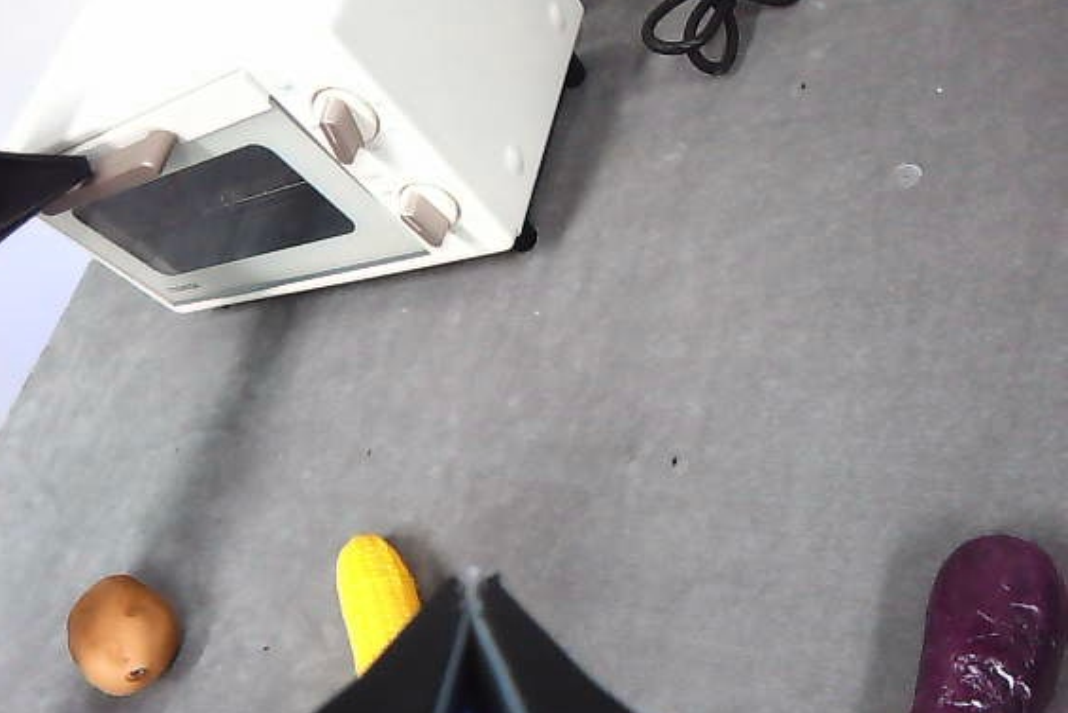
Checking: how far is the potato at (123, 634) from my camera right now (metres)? Somewhere near 0.536 metres.
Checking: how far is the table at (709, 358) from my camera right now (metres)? Somewhere near 0.442 metres.
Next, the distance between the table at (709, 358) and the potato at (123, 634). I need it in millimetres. They're about 391 millimetres apart.
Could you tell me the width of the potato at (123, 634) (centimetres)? 7.8 centimetres, roughly.
